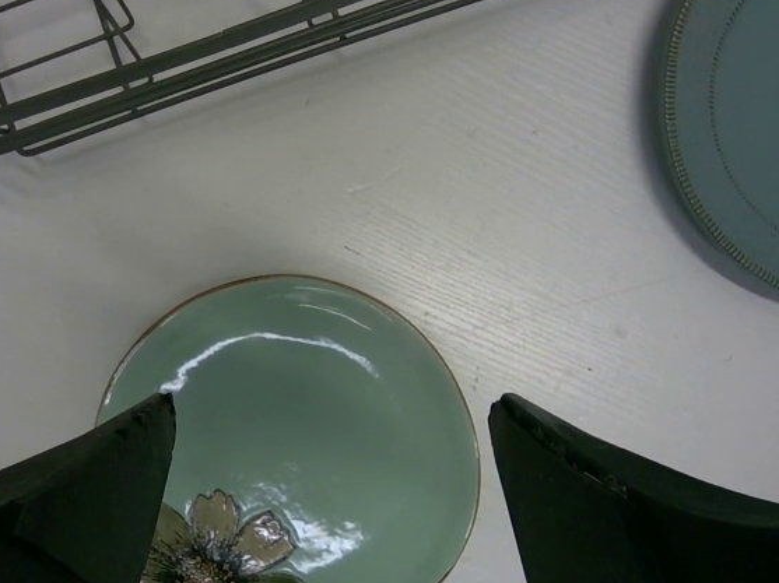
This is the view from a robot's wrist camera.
Compute the depth of the rack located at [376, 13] in camera coordinates. Answer: The camera is 11.0 inches from the rack.
Work out how far the green plate located at [323, 488] is from the camera's viewpoint. Answer: Roughly 11.6 inches from the viewpoint.
I need to center on the rack. Shift left or right? Answer: Right.
